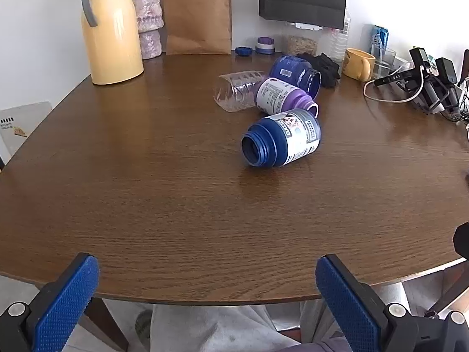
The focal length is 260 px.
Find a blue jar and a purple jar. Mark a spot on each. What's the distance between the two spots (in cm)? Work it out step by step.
Blue jar: at (281, 138), depth ~ 28.1 cm
Purple jar: at (276, 95), depth ~ 37.1 cm
Gap across the image ~ 8.7 cm
Depth gap = 37.1 - 28.1 = 9.0 cm
Distance = sqrt(gap across the image**2 + depth gap**2) = sqrt(8.7**2 + 9.0**2) = 12.5 cm
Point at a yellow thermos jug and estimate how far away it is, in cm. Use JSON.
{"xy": [109, 16], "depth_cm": 45.8}
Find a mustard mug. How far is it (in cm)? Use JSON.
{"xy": [357, 65], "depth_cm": 56.3}
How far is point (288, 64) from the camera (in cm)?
40.5
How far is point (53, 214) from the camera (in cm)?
27.2
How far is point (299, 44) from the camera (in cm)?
66.1
